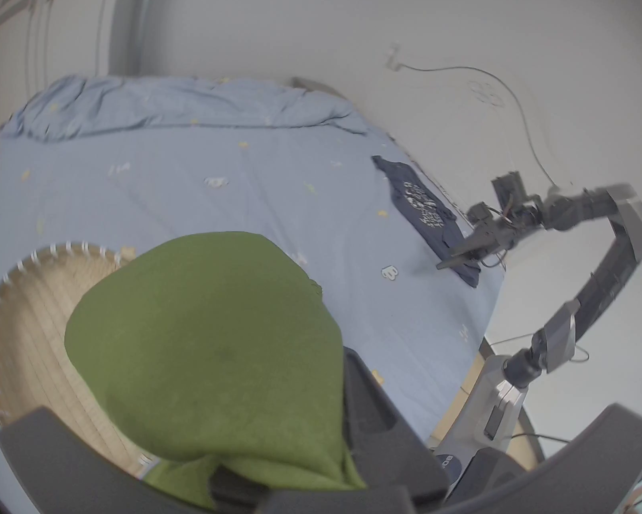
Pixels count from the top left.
Q: Give the depth of pixel (163, 228) relative to the camera. No need to be exact. Write numbers in words.
A: two hundred ninety-seven millimetres
Q: Find the distance between pixel (426, 389) and the camera. No need to be exact. Write numbers in words.
A: three hundred nineteen millimetres
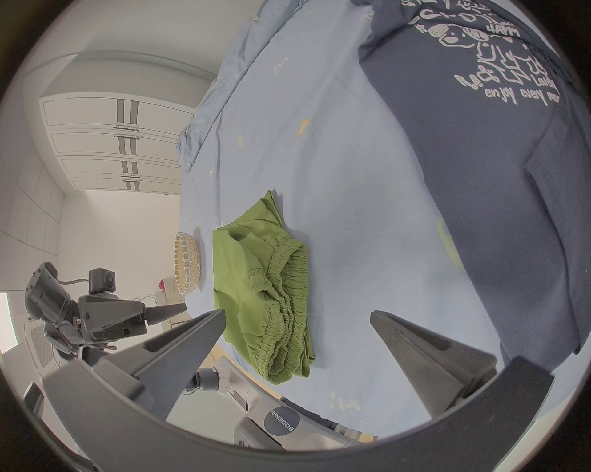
Q: Give the depth of pixel (291, 224) relative to the camera. No need to be exact. Write numbers in words.
A: two hundred sixteen millimetres
Q: Find the distance between pixel (206, 126) and the camera. No need to be exact. Write numbers in words.
A: five hundred eighty-eight millimetres
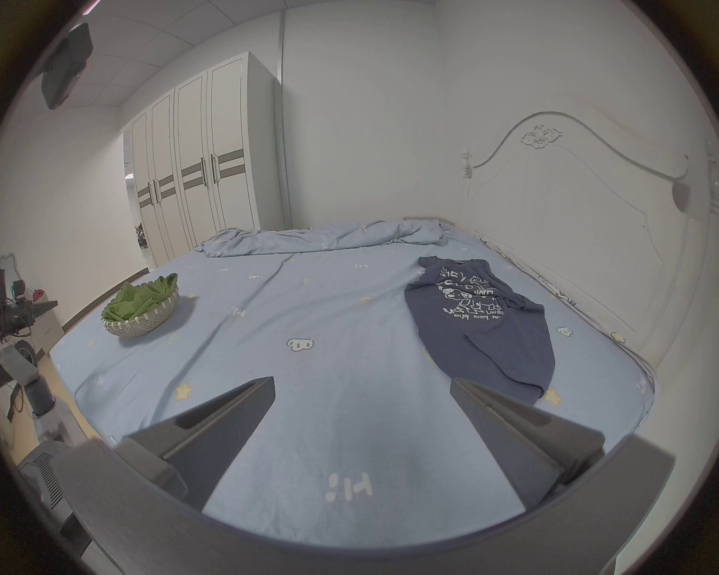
Q: Give the depth of pixel (302, 320) relative to the camera. No need to be exact. Write numbers in words.
A: four hundred seventeen millimetres
Q: Find the distance between pixel (233, 205) and the camera. No need to be exact. Write numbers in words.
A: one thousand three hundred thirteen millimetres
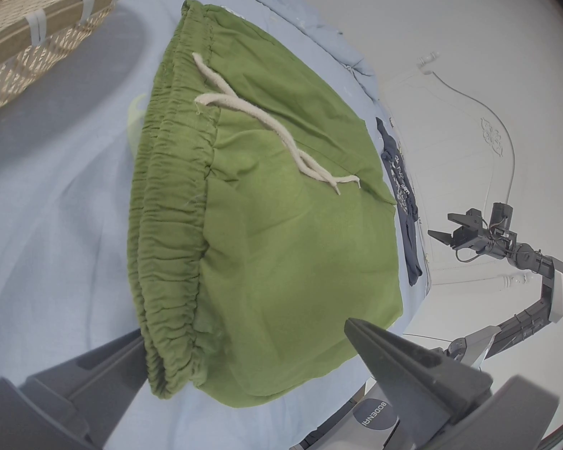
Q: Give the depth of pixel (129, 337) relative to the camera. No need to be exact. Write numbers in words.
A: fifty-four millimetres
Q: Find the distance between pixel (213, 157) and the camera. No need to be exact. Write numbers in words.
A: one hundred millimetres
